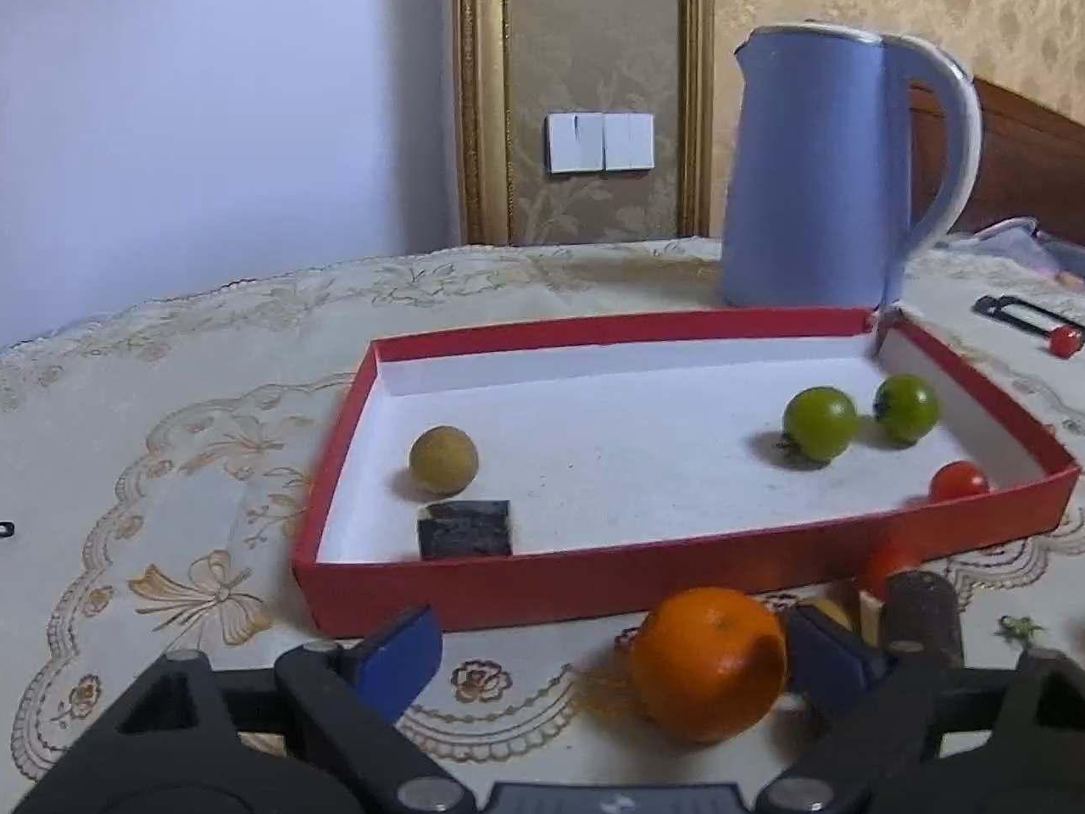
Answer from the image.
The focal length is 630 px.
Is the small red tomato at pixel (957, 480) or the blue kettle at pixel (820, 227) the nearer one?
The small red tomato
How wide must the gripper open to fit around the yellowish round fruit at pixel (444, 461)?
2.7 centimeters
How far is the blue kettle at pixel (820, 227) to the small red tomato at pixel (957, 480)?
24.1 centimeters
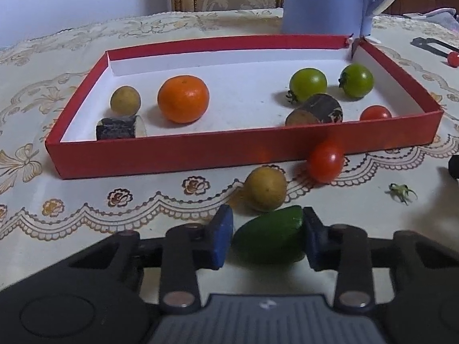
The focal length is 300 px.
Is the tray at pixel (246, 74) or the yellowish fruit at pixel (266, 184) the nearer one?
The yellowish fruit
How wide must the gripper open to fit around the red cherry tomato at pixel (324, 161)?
2.3 centimeters
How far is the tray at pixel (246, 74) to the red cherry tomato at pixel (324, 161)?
17.1 centimeters
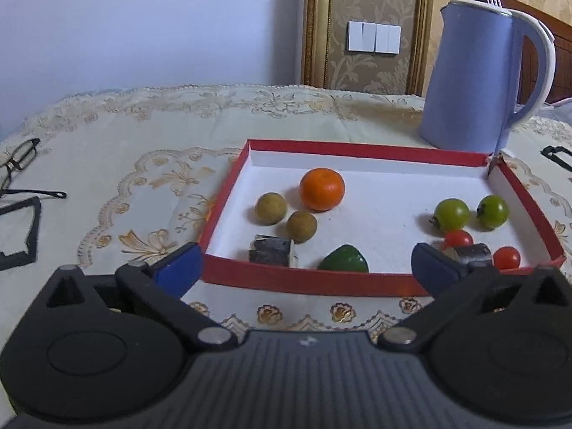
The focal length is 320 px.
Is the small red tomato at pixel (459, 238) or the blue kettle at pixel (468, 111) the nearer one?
The small red tomato
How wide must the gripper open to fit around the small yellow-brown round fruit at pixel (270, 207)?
2.9 centimeters
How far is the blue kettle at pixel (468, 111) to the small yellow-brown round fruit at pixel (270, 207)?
30.8 centimeters
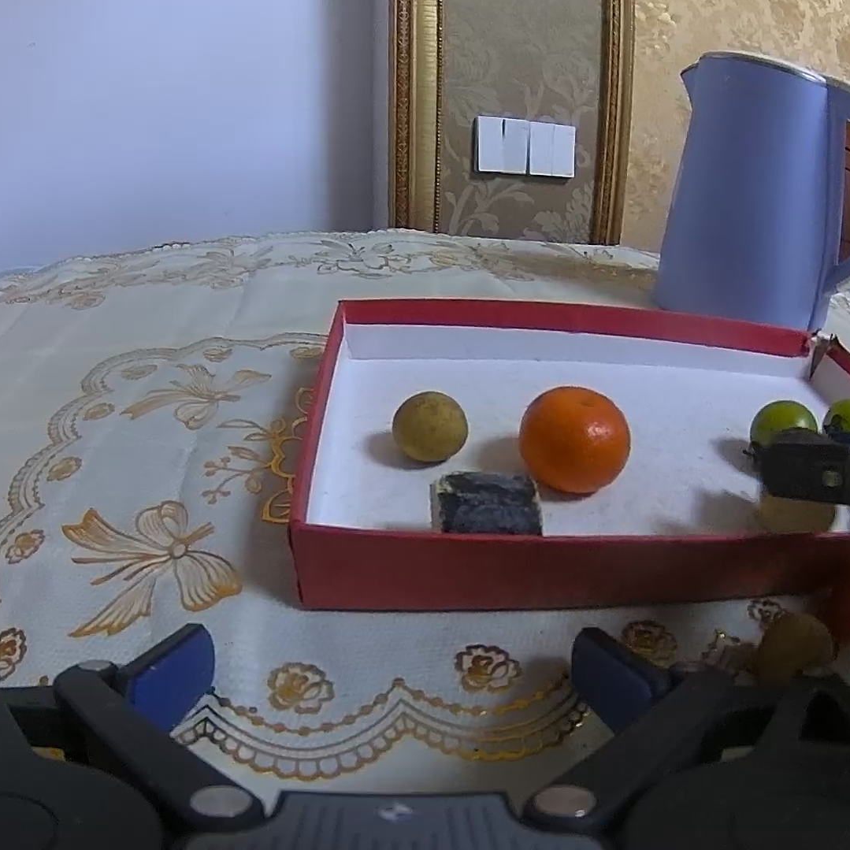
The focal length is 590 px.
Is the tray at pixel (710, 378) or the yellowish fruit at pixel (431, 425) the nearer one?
The yellowish fruit
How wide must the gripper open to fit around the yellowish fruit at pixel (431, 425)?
2.9 centimeters
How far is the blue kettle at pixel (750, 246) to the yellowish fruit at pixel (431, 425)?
30.6 centimeters
